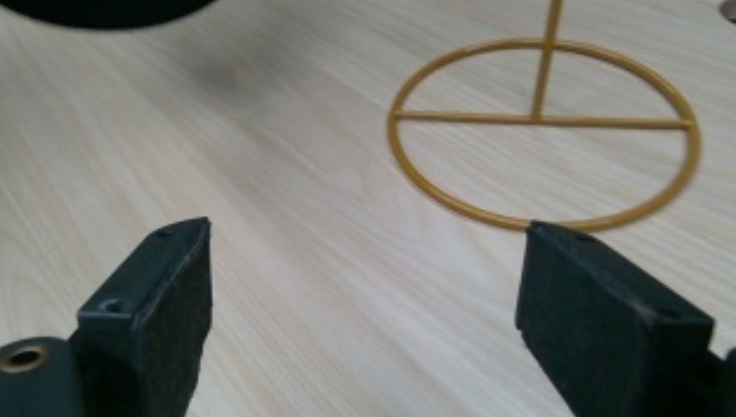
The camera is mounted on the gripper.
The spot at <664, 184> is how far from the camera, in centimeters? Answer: Somewhere near 26.2 cm.
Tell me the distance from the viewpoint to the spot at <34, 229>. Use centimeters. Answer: It's roughly 27.0 cm from the lens.
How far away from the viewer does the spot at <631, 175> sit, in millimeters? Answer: Somewhere near 267 mm.
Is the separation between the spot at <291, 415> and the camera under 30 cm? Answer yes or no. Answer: yes
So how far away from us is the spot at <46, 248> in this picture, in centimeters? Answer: It's roughly 25.9 cm from the lens.
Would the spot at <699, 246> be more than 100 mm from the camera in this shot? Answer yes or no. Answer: yes
